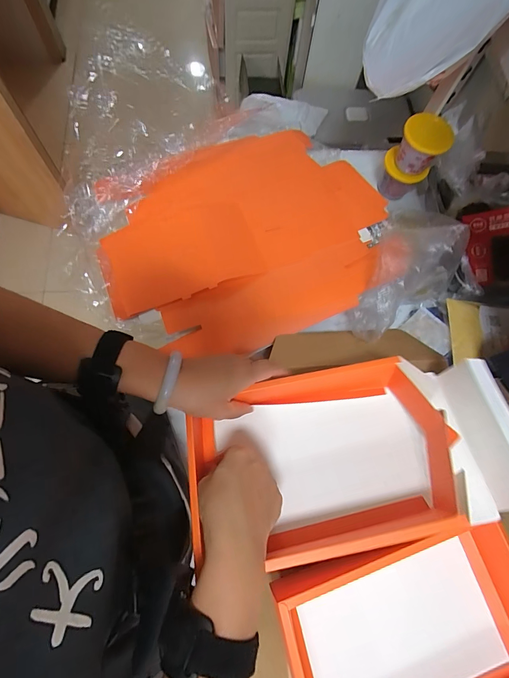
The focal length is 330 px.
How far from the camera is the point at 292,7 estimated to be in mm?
1427

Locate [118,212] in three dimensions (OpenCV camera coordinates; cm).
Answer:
(-24.1, -22.5, 59.3)

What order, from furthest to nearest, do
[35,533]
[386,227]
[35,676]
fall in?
[386,227]
[35,533]
[35,676]

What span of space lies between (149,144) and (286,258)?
276 mm

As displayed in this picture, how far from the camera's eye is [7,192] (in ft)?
4.821

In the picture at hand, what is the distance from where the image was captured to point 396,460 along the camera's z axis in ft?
1.232

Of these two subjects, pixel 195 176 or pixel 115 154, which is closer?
pixel 115 154

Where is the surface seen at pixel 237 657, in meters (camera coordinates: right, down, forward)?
(-0.011, 0.208, 0.218)

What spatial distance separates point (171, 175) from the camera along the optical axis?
0.617 meters

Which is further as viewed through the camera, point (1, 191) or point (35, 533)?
point (1, 191)

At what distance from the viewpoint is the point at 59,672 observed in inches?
6.37

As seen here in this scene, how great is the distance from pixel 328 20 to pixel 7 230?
165.2 cm

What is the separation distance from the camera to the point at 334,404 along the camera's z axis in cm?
40.1

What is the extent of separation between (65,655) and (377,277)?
0.479 metres

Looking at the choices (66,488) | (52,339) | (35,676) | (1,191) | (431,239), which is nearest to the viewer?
(35,676)

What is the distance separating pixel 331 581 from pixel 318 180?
1.957ft

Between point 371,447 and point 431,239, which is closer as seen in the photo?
point 371,447

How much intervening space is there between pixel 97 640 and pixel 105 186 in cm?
56.8

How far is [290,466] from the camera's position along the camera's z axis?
1.244 feet

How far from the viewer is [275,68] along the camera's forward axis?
1628 mm

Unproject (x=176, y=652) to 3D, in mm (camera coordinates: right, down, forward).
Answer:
(-50, 202, 215)

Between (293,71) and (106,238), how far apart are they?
1646 millimetres

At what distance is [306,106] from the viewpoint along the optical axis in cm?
120.3
